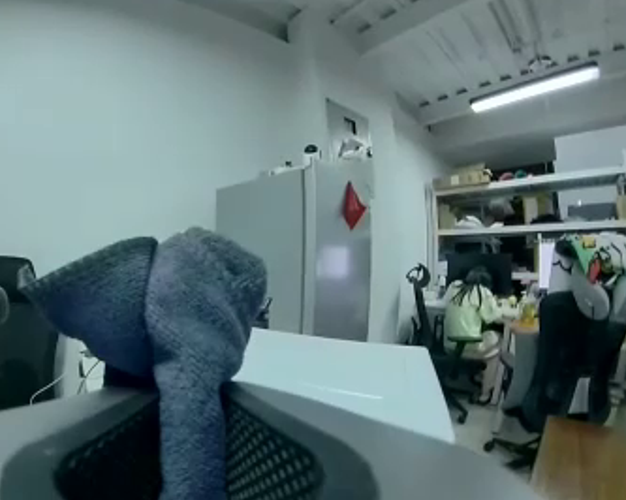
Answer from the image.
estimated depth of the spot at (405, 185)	2.86 metres
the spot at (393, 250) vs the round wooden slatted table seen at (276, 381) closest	Can't see any round wooden slatted table
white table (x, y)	(343, 375)
